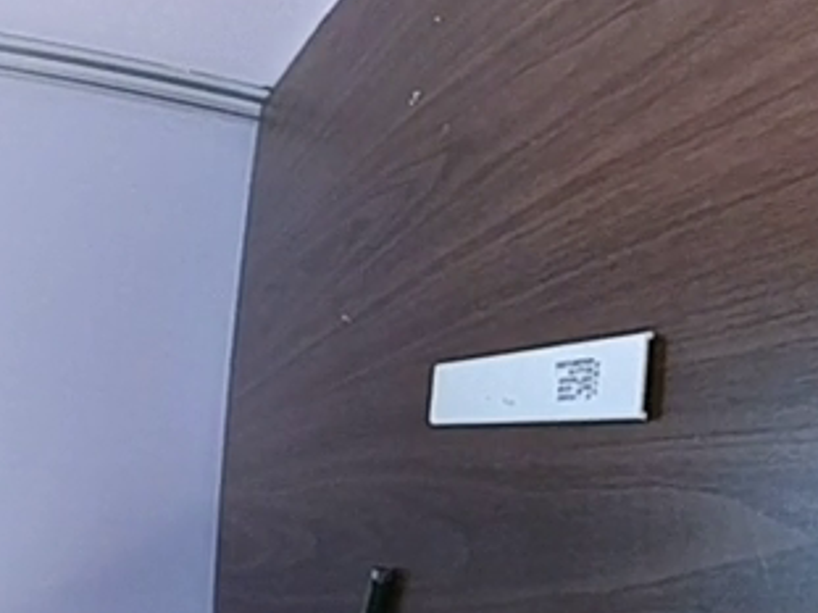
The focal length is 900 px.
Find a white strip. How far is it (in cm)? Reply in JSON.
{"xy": [579, 382], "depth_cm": 31.8}
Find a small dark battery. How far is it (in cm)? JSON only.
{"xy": [382, 585], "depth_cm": 44.4}
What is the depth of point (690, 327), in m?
0.275
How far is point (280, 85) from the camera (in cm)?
79.0
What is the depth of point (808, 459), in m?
0.228
